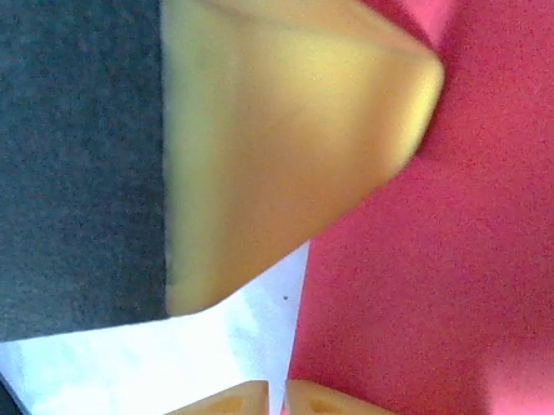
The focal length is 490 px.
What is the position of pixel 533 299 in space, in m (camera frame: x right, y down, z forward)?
(0.032, 0.011, 0.060)

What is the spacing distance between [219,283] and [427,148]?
34 mm

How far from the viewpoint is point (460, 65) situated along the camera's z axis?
6.2cm

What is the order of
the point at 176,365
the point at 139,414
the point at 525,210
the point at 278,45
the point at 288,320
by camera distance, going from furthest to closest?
the point at 139,414 → the point at 176,365 → the point at 288,320 → the point at 525,210 → the point at 278,45

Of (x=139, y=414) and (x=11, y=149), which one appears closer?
(x=11, y=149)

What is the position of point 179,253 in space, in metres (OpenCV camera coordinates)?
(-0.009, 0.004, 0.048)

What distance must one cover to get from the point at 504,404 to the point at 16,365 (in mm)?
263

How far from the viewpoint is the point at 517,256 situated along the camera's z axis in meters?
0.061

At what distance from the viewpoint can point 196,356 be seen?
121mm

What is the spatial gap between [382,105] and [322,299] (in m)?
0.041

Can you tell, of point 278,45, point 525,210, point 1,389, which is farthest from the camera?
point 1,389

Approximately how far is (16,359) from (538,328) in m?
0.266

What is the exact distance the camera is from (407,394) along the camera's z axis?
2.95 inches

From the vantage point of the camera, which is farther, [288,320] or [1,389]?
[1,389]

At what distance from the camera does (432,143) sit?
6.6 cm

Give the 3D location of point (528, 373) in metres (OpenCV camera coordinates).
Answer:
(0.032, 0.021, 0.062)

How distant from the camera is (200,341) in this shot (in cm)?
11.8

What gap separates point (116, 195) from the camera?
43 mm

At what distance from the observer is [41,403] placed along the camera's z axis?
233 mm

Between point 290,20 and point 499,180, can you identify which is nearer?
point 290,20

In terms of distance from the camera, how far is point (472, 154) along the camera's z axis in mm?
63

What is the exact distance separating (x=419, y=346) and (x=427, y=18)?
0.046 m

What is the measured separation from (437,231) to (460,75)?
0.068 ft
